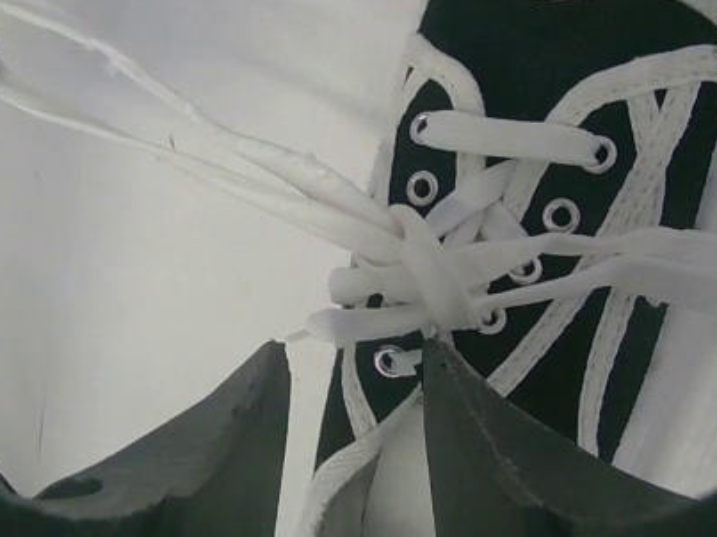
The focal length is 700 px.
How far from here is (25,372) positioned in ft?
1.42

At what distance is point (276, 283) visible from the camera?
282 mm

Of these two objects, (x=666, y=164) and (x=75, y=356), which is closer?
(x=666, y=164)

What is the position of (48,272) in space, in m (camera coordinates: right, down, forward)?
(-0.179, 0.003, 0.400)

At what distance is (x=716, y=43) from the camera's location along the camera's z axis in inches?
5.59

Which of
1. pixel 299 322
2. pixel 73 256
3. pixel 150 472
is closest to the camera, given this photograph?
pixel 150 472

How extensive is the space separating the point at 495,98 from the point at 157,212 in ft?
0.68

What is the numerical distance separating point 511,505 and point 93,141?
34.0 centimetres

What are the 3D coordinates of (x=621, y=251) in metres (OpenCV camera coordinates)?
(0.057, -0.004, 0.151)

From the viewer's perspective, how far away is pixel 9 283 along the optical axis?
1.421 feet

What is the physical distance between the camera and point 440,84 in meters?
0.17

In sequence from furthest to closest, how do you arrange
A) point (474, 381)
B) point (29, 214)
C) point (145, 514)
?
1. point (29, 214)
2. point (474, 381)
3. point (145, 514)

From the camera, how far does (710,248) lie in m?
0.15

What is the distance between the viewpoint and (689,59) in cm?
14.3

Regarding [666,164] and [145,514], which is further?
[666,164]

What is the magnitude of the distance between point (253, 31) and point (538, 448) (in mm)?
232

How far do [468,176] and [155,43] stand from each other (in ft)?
0.69

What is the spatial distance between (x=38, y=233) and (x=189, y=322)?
144 millimetres

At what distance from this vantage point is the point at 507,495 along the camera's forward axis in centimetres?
7.0

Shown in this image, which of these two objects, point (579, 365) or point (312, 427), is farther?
point (312, 427)

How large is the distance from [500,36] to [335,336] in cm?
8.3

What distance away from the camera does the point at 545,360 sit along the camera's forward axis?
0.506 ft

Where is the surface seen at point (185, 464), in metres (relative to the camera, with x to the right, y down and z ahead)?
(-0.020, 0.023, 0.081)
